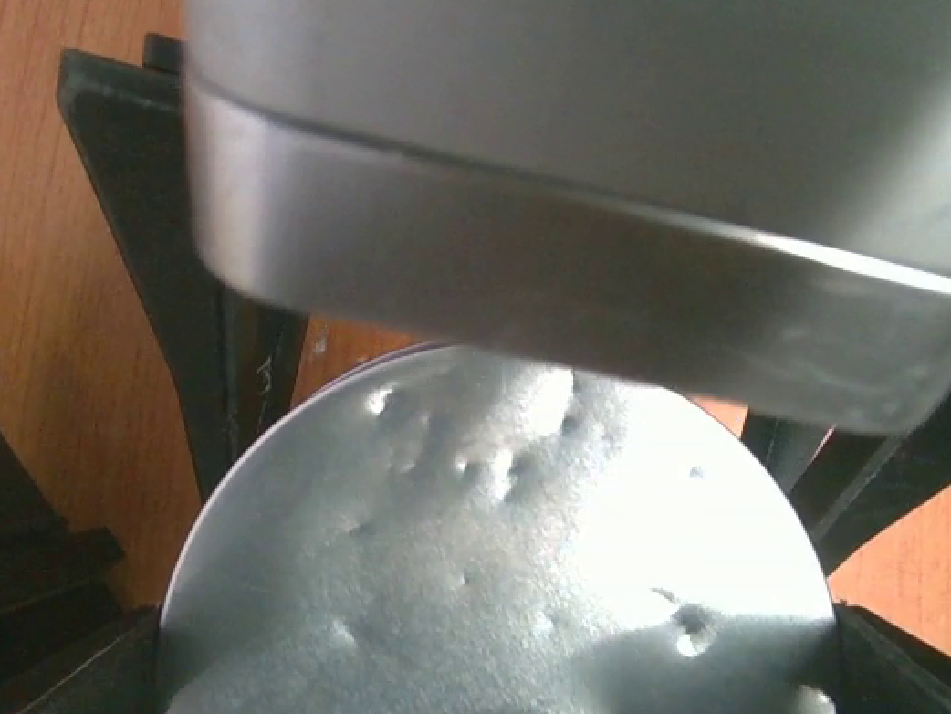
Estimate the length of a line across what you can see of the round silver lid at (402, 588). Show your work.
Physical size ≈ 7.9 cm
Endpoints: (170, 588), (825, 588)
Apparent size = 825 - 170 = 655 px
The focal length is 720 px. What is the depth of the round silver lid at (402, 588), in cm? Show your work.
Depth = focal length · physical size / apparent size = 720 · 7.9 / 655 = 8.7 cm
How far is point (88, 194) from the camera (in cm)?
19.2
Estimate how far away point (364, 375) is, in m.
0.088
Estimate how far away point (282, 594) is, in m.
0.085
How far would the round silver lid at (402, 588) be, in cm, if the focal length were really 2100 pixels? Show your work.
Depth = focal length · physical size / apparent size = 2100 · 7.9 / 655 = 25.3 cm
